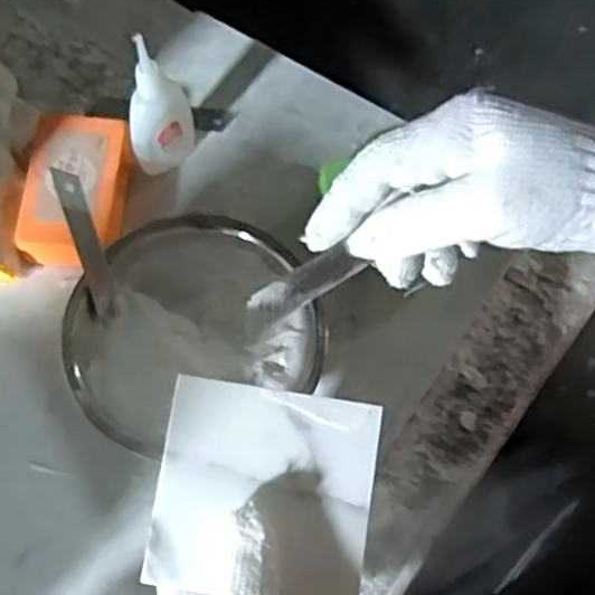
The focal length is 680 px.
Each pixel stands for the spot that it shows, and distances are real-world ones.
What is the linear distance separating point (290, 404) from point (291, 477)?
3.5cm

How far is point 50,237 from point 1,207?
0.04 meters

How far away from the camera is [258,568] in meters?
0.28

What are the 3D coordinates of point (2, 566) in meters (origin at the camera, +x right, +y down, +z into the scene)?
(-0.174, 0.157, 0.364)

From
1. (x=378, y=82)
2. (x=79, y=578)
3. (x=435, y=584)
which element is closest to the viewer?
(x=79, y=578)

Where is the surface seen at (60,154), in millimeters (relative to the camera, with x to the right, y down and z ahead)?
(-152, -89, 441)

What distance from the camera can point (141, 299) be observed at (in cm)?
41.4

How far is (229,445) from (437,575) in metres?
0.26

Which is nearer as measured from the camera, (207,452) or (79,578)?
(207,452)

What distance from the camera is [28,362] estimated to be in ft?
1.36

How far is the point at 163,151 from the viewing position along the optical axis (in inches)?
18.06

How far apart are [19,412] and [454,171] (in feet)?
0.93

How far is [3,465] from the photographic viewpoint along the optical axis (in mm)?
387

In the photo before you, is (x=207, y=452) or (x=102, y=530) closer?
(x=207, y=452)

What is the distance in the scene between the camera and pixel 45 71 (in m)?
0.52

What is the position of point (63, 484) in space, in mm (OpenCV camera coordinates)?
(-142, 113, 386)

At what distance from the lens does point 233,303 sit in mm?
412

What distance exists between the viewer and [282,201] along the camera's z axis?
1.545ft

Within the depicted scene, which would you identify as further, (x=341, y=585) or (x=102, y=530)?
(x=102, y=530)

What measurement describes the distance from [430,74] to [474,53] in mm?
125

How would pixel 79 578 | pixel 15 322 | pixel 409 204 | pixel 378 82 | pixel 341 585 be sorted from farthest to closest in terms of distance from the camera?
pixel 378 82 > pixel 15 322 > pixel 79 578 > pixel 409 204 > pixel 341 585

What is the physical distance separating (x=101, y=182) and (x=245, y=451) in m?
0.22

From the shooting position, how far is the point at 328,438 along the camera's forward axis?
0.32 m
